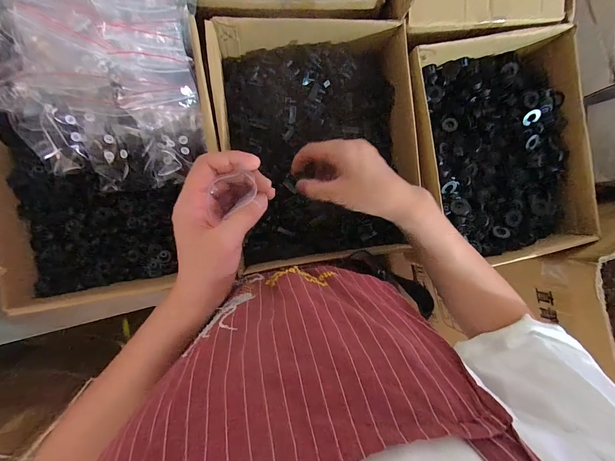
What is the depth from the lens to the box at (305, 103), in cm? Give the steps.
Edges: (311, 18), (313, 261)
Real span across the line of sight ≈ 33.9 cm
Span in pixels = √((313 - 311)² + (261 - 18)²) = 243 px
Focal length ≈ 290 px
Depth = focal length × real span / span in pixels = 290 × 33.9 / 243 = 40.5 cm
